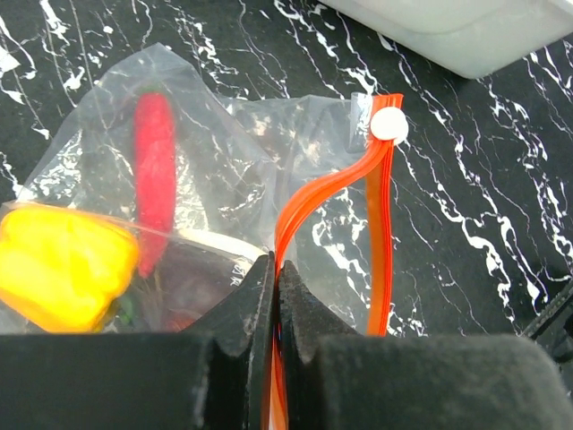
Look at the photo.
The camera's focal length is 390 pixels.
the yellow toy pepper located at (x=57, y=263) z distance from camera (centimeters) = 22.0
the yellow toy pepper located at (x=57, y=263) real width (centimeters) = 7.7
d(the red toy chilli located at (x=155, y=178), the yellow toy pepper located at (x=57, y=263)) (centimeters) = 10.7
